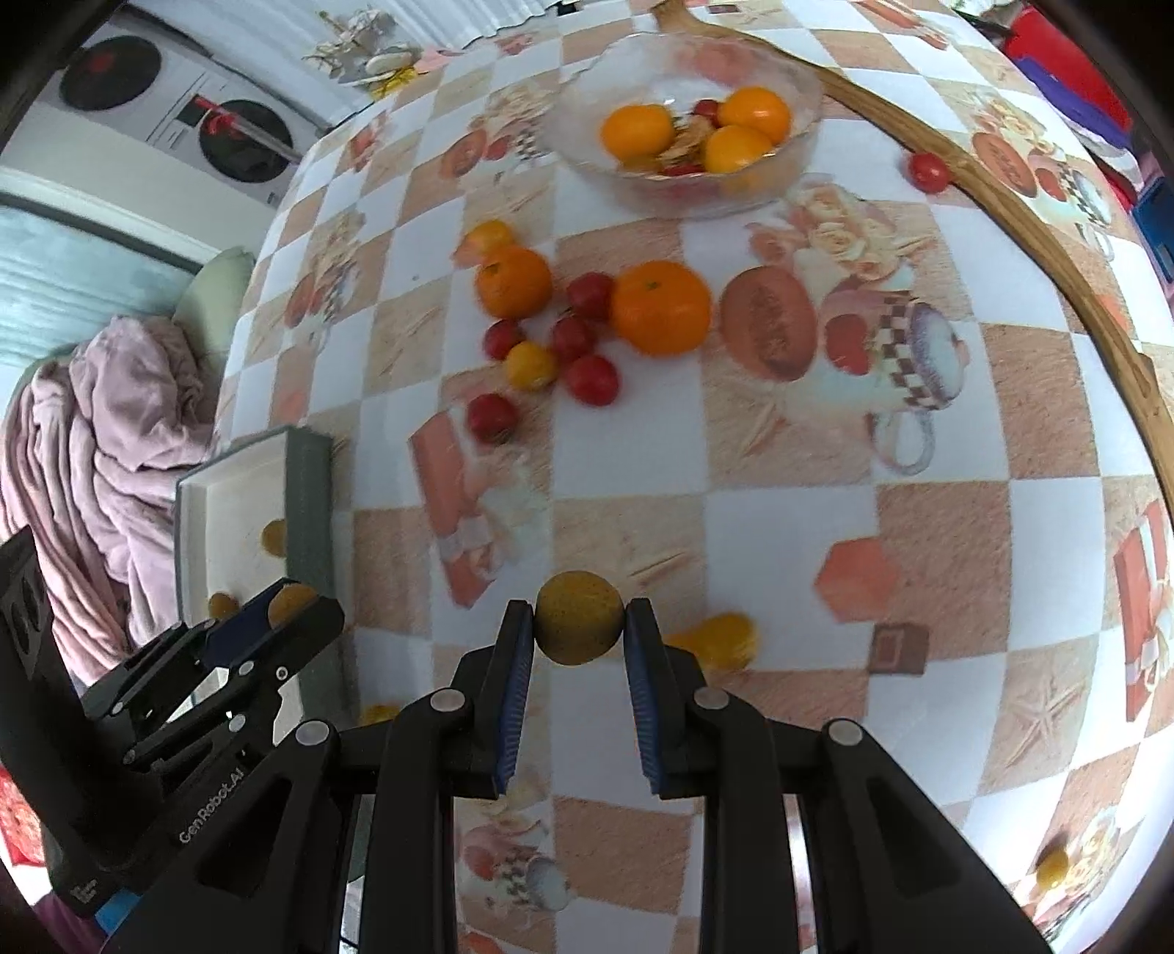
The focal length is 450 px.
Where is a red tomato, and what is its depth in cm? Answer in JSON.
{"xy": [593, 379], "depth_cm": 16.7}
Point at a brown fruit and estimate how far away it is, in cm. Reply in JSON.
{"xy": [577, 607], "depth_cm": 11.1}
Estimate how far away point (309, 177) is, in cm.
33.7
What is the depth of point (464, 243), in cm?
22.6
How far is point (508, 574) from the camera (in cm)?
19.1
